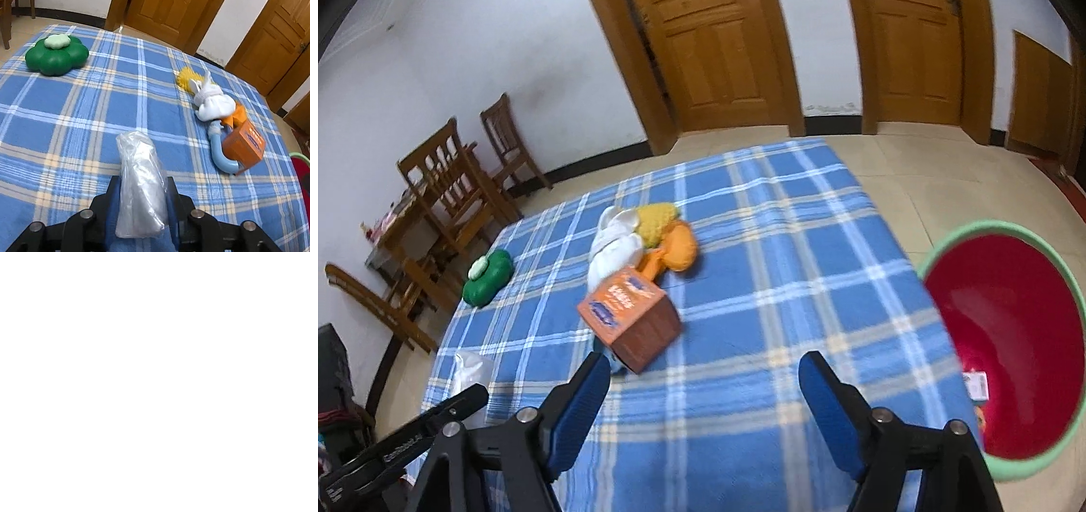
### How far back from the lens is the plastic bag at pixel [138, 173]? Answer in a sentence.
The camera is separated from the plastic bag at pixel [138, 173] by 4.0 inches.

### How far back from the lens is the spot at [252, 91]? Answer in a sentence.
The camera is separated from the spot at [252, 91] by 16.3 inches.

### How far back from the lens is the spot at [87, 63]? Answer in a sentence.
The camera is separated from the spot at [87, 63] by 9.4 inches.

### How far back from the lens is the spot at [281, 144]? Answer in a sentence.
The camera is separated from the spot at [281, 144] by 12.1 inches.

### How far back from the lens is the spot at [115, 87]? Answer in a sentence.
The camera is separated from the spot at [115, 87] by 8.8 inches.

